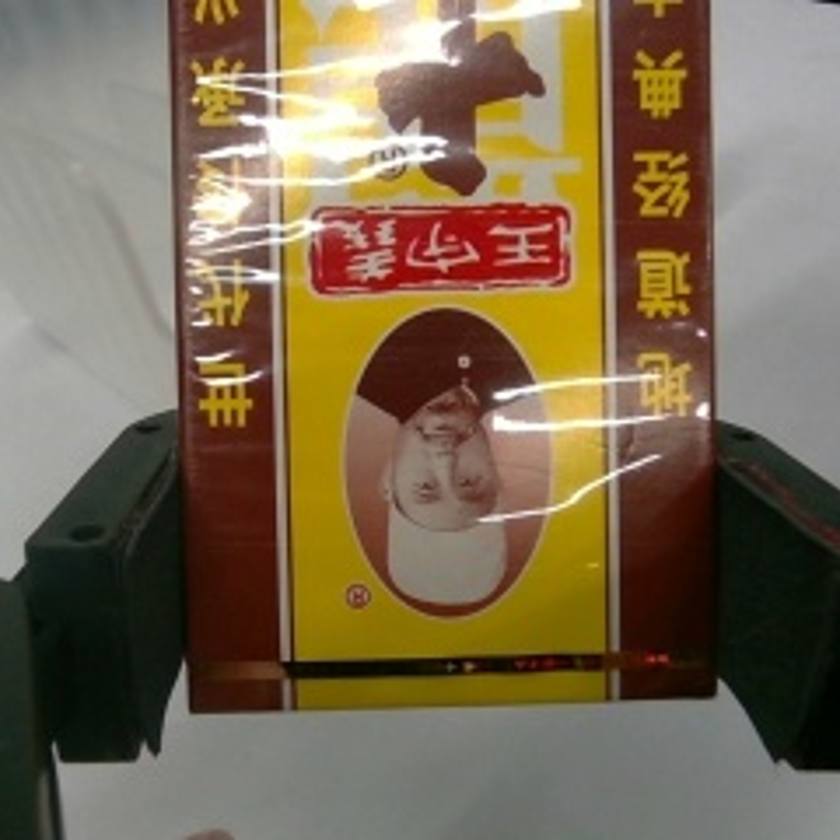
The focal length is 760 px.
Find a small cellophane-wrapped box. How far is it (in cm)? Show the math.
Position in the image: (446, 148)
Edges: (183, 355), (712, 349)
Size in the image = sqrt((712 - 183)^2 + (355 - 349)^2) = 529 px
True size ≈ 5.5 cm
Distance = focal length * true size / size in the image = 760 * 5.5 / 529 = 7.9 cm
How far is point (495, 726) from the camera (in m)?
0.156
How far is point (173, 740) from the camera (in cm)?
15.9
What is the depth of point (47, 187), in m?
0.158
